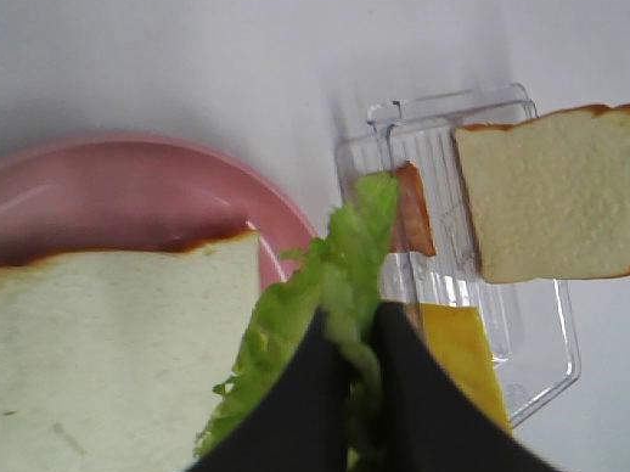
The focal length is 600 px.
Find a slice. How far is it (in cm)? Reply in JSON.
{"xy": [583, 191], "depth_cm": 34.7}
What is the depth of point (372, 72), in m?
0.36
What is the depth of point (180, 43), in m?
0.29
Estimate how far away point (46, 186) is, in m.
0.23
